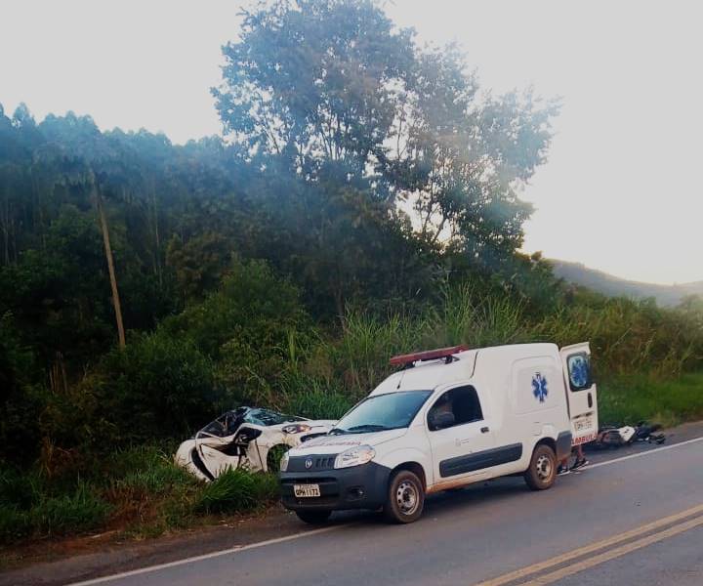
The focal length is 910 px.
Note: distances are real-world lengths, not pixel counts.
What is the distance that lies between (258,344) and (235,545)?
11650mm

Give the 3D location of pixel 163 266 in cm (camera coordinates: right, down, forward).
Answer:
(-1088, -155, 5247)

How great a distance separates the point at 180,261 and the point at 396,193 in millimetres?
10196

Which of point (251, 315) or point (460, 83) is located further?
point (460, 83)

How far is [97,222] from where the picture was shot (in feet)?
152

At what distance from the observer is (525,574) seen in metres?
7.48

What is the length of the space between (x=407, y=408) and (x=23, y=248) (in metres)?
46.3

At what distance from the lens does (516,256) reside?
3192cm

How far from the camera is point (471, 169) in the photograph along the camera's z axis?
99.4ft

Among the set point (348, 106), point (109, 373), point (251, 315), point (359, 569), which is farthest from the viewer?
point (348, 106)

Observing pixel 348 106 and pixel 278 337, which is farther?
pixel 348 106

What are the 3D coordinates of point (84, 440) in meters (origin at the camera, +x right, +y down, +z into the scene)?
(-5.03, 2.79, 17.08)

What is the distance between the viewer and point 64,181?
42031mm

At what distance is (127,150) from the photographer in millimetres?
44094

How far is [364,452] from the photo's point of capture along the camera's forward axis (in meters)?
10.6

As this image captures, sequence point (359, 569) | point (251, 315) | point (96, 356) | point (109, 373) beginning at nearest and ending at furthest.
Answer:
point (359, 569)
point (109, 373)
point (251, 315)
point (96, 356)

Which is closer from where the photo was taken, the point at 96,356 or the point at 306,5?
the point at 306,5

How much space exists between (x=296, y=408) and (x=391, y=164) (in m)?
13.8

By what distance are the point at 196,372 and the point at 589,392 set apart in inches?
314

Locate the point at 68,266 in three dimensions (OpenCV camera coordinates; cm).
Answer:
(-1409, -134, 4516)

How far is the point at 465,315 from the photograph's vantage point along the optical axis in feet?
69.4

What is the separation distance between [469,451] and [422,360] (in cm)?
194

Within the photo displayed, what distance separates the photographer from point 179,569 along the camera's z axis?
9.02m
